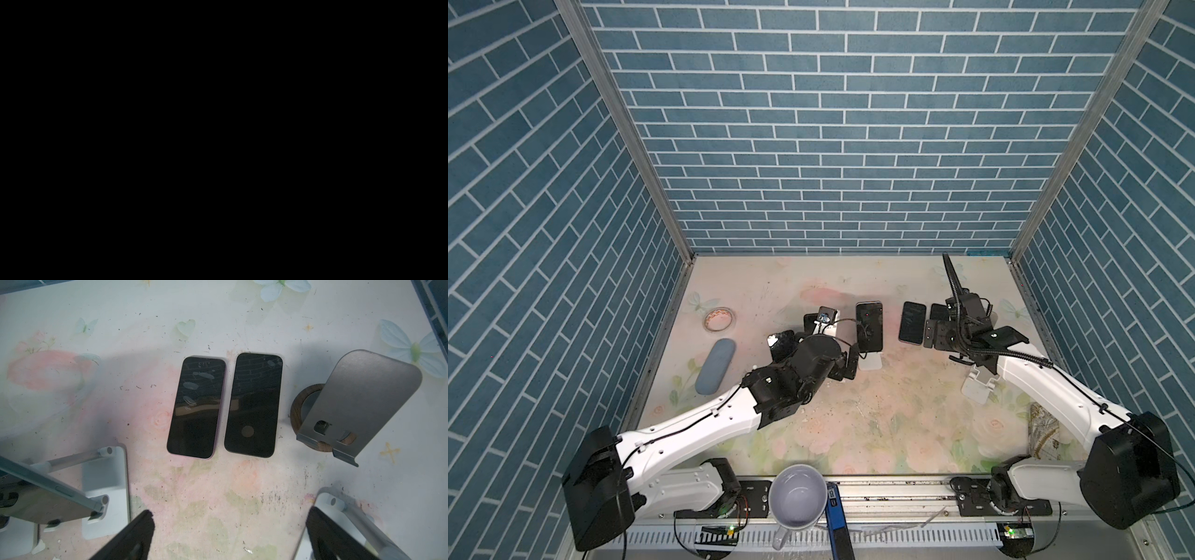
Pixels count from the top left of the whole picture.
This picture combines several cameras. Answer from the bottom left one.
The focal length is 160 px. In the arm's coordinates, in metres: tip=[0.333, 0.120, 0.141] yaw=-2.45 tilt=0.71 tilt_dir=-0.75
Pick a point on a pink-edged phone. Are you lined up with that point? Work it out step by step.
Pink-edged phone: pixel (196, 408)
Going straight down, the gripper lands at: (236, 488)
Gap right in the picture: about -0.058 m
Gap up in the picture: about 0.107 m
Picture right, in the arm's axes = (cos(yaw), sin(yaw)) = (cos(-2.45), sin(-2.45)) = (-0.770, -0.638)
Picture up, in the arm's axes = (-sin(yaw), cos(yaw)) = (0.638, -0.770)
Move = gap right * picture right + gap up * picture up = -0.058 * (-0.770, -0.638) + 0.107 * (0.638, -0.770) = (0.113, -0.045) m
Target = tip + move = (0.333, 0.120) + (0.113, -0.045) = (0.446, 0.075) m
Length of the move = sqrt(0.113^2 + (-0.045)^2) = 0.122 m
Lined up (within 0.02 m)? 0.122 >= 0.02, so no
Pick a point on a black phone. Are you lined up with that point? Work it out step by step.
Black phone: pixel (253, 406)
Going straight down, the gripper lands at: (236, 488)
Gap right in the picture: about 0.028 m
Gap up in the picture: about 0.109 m
Picture right, in the arm's axes = (cos(yaw), sin(yaw)) = (cos(-2.45), sin(-2.45)) = (-0.770, -0.638)
Picture up, in the arm's axes = (-sin(yaw), cos(yaw)) = (0.638, -0.770)
Move = gap right * picture right + gap up * picture up = 0.028 * (-0.770, -0.638) + 0.109 * (0.638, -0.770) = (0.048, -0.102) m
Target = tip + move = (0.333, 0.120) + (0.048, -0.102) = (0.381, 0.018) m
Length of the move = sqrt(0.048^2 + (-0.102)^2) = 0.113 m
Lined up (within 0.02 m)? 0.113 >= 0.02, so no
